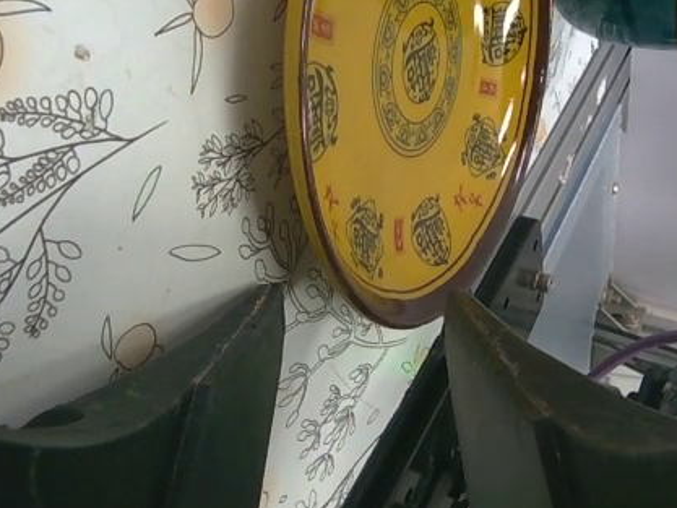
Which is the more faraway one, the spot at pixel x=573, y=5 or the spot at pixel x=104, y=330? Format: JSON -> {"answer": "spot at pixel x=573, y=5"}
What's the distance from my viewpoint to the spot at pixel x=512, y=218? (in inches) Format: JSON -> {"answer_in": 12.2}
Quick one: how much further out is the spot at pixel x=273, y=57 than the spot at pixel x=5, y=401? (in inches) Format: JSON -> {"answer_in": 1.3}
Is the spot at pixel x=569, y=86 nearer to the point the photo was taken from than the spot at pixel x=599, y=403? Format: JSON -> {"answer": false}
